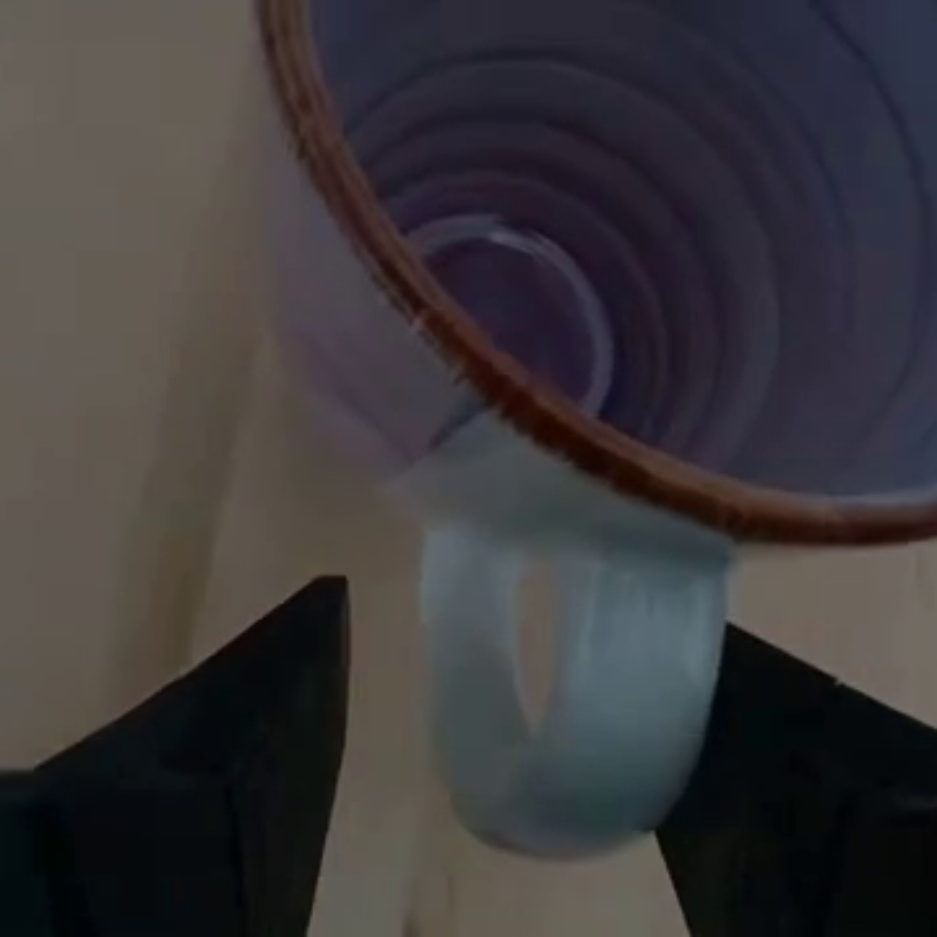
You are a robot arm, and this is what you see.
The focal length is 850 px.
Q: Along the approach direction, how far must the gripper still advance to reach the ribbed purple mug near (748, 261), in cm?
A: 1.6 centimeters
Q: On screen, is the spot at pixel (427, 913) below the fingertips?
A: Yes
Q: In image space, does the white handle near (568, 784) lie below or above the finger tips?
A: Below
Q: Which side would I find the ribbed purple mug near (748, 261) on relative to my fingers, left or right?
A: Right
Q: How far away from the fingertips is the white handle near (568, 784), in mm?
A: 39 millimeters
